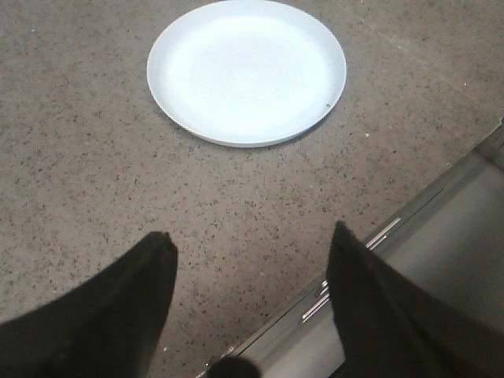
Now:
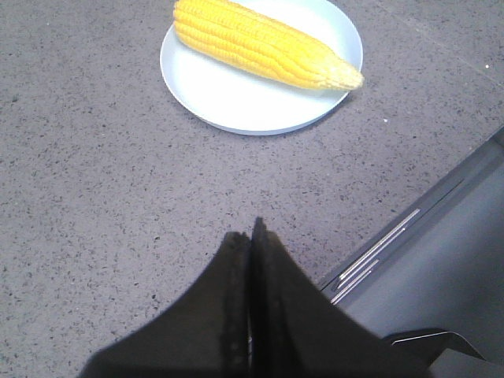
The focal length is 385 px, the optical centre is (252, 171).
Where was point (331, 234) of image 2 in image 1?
[312, 245]
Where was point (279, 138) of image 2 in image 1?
[263, 150]
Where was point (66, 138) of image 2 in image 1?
[50, 146]
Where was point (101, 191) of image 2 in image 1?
[84, 200]
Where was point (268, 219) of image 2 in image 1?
[251, 229]
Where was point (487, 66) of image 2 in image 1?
[465, 84]
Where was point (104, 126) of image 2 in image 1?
[89, 134]
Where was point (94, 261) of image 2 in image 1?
[77, 269]
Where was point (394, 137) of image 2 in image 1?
[375, 151]
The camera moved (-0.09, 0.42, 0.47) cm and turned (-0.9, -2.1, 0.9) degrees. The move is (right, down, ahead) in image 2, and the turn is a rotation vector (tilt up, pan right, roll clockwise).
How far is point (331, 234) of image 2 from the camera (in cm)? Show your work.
In image 1: (312, 245)
Lens distortion: small
Without the rotation = (312, 245) rotated by (0.9, 2.1, -0.9) degrees = (327, 238)
Parallax in x = 327 - 331 = -4 px, too small to triangulate
Depth by eye ~ 28.6 cm
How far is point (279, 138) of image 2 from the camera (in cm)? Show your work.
In image 1: (263, 150)
Lens distortion: small
Without the rotation = (263, 150) rotated by (0.9, 2.1, -0.9) degrees = (277, 144)
Parallax in y = 144 - 138 = 6 px, too small to triangulate
Depth by eye ~ 33.0 cm
